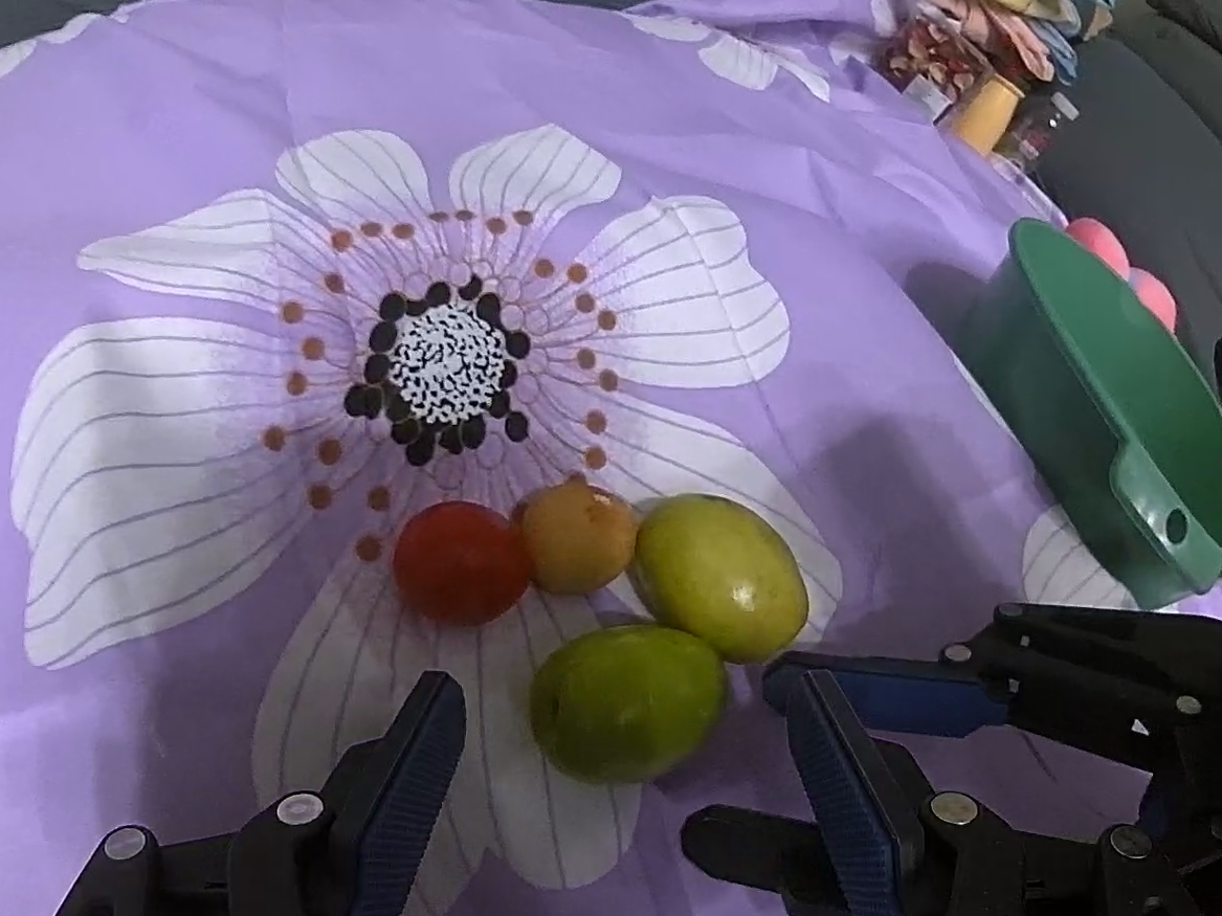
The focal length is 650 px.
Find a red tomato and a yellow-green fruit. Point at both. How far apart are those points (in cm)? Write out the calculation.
Red tomato: pixel (460, 562), depth ≈ 12.9 cm
Yellow-green fruit: pixel (721, 578), depth ≈ 14.0 cm
Gap across the image ≈ 5.5 cm
Depth gap = 14.0 − 12.9 = 1.1 cm
Total distance = √(gap across the image² + depth gap²) = √(5.5² + 1.1²) = 5.6 cm
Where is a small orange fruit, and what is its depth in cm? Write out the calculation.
Pixel: (580, 536)
Edge pixels: (529, 557), (633, 510)
Span in pixels = √((633 − 529)² + (557 − 510)²) = 114 px
Actual span ≈ 2.6 cm
Depth = focal length × actual span / span in pixels = 650 × 2.6 / 114 = 14.8 cm
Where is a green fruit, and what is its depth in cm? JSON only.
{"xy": [627, 704], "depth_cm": 11.8}
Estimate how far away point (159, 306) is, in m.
0.119
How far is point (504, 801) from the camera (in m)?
0.123
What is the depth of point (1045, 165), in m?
0.618
